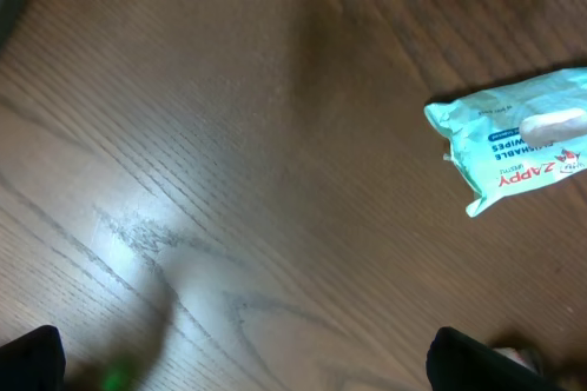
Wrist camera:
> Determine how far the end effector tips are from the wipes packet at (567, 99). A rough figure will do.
27 cm
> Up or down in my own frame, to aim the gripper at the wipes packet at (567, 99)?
up
